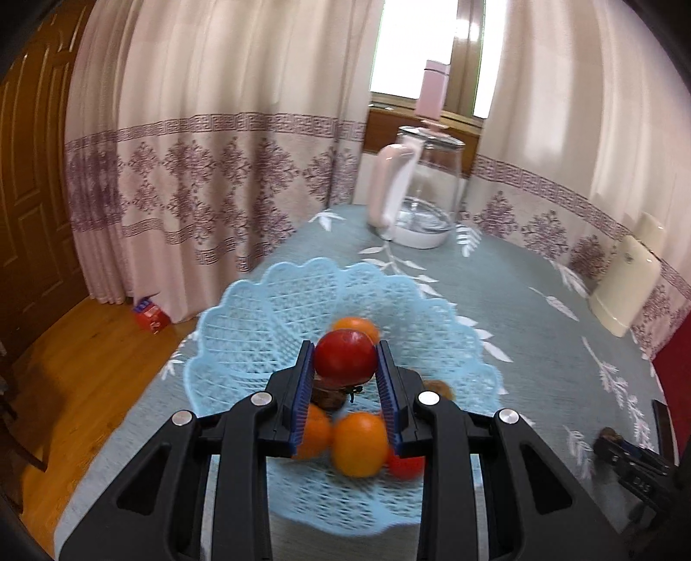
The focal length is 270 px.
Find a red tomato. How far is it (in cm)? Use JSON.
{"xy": [344, 357], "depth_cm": 10.8}
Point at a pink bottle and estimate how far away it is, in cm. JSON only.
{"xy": [432, 93], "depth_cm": 48.7}
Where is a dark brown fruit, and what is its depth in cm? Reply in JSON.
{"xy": [329, 396], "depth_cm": 15.9}
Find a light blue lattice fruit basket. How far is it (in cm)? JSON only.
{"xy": [268, 311], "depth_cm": 21.0}
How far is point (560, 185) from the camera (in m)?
0.443
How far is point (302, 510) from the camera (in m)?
0.092
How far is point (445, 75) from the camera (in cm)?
45.1
